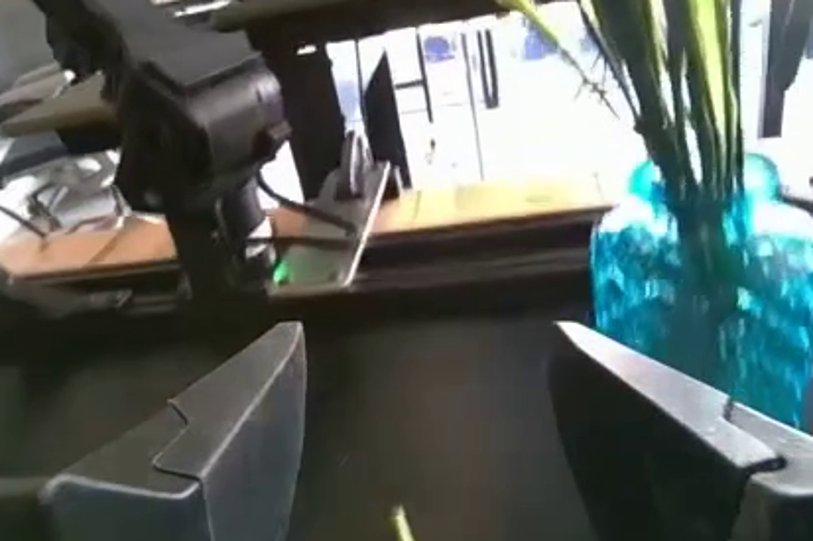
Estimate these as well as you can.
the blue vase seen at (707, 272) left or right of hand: right
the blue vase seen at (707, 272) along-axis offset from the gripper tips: 4cm
